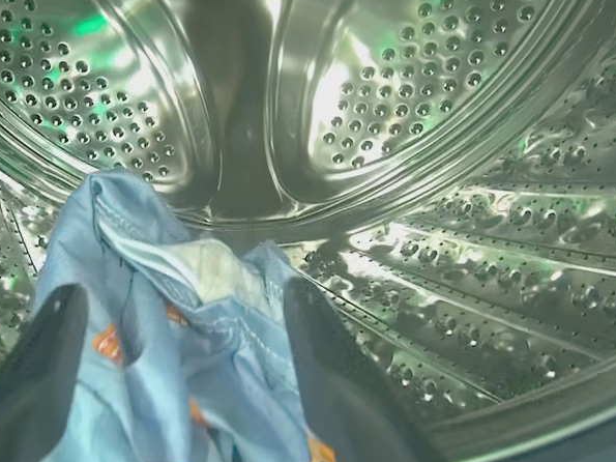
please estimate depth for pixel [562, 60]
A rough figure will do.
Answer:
0.33 m
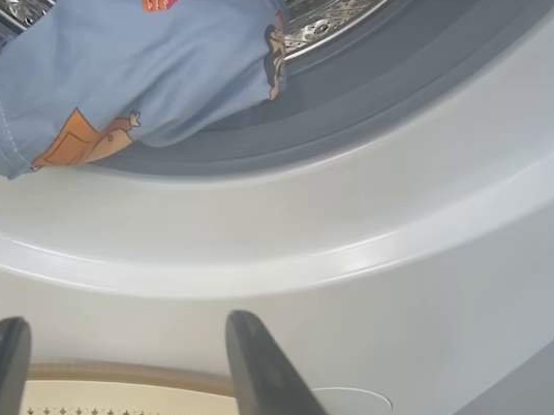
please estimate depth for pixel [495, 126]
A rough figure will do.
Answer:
0.25 m
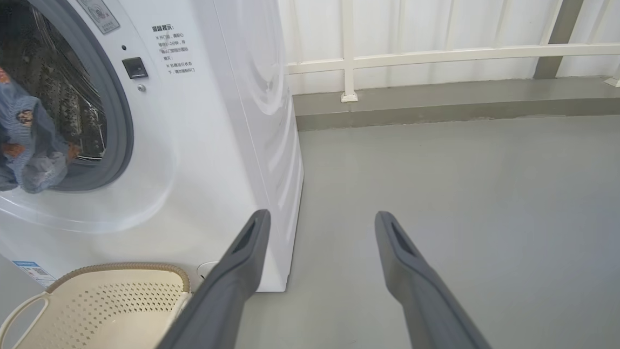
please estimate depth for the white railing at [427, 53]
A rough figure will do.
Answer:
0.95 m
